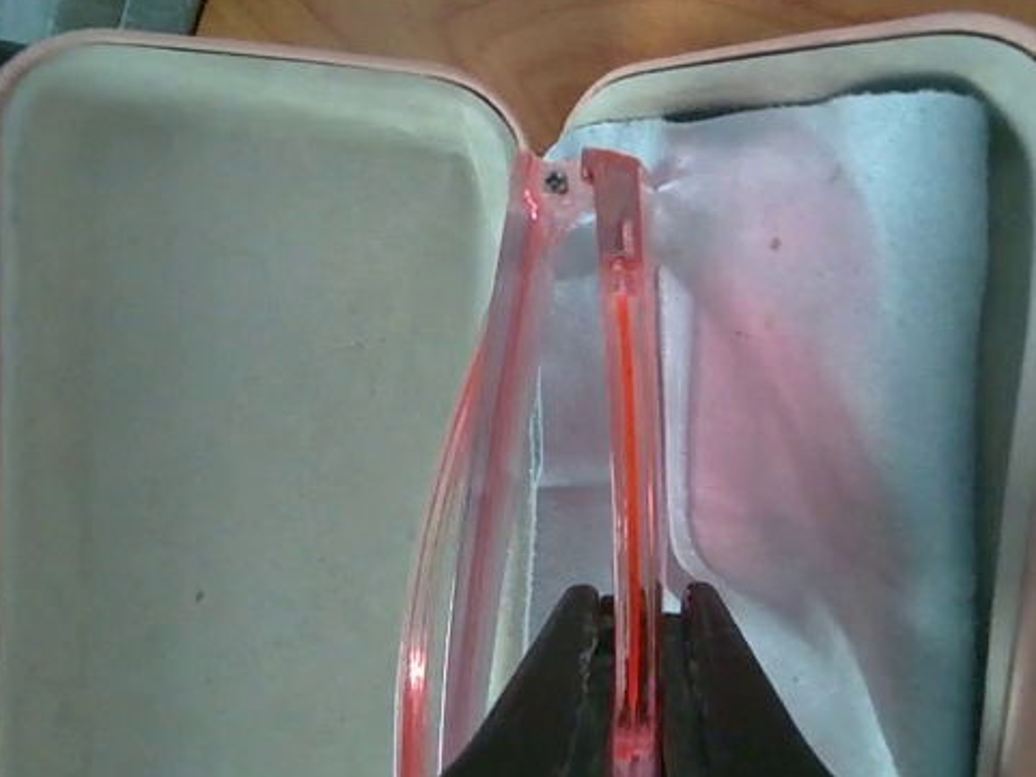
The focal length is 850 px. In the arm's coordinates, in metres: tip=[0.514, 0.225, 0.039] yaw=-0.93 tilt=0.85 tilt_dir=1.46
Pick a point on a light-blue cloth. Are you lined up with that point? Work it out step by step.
Light-blue cloth: pixel (821, 229)
Going straight down, the gripper lands at: (737, 580)
Offset right in the image ≈ 0.014 m
Offset up in the image ≈ 0.044 m
Image right, in the arm's axes = (cos(yaw), sin(yaw)) = (cos(-0.93), sin(-0.93)) = (0.598, -0.802)
Image up, in the arm's axes = (-sin(yaw), cos(yaw)) = (0.802, 0.598)
Move = offset right × image right + offset up × image up = 0.014 × (0.598, -0.802) + 0.044 × (0.802, 0.598) = (0.044, 0.015) m
Target = tip + move = (0.514, 0.225) + (0.044, 0.015) = (0.558, 0.240) m
Distance to move = √(0.044² + 0.015²) = 0.046 m
Lined up (within 0.02 m)? 0.046 ≥ 0.02, so no
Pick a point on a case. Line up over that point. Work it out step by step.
Case: pixel (242, 244)
Going straight down, the gripper lands at: (737, 580)
Offset right in the image ≈ -0.055 m
Offset up in the image ≈ 0.046 m
Image right, in the arm's axes = (cos(yaw), sin(yaw)) = (cos(-0.93), sin(-0.93)) = (0.598, -0.802)
Image up, in the arm's axes = (-sin(yaw), cos(yaw)) = (0.802, 0.598)
Move = offset right × image right + offset up × image up = -0.055 × (0.598, -0.802) + 0.046 × (0.802, 0.598) = (0.004, 0.072) m
Target = tip + move = (0.514, 0.225) + (0.004, 0.072) = (0.518, 0.297) m
Distance to move = √(0.004² + 0.072²) = 0.072 m
Lined up to begin with (within 0.02 m)? 0.072 ≥ 0.02, so no
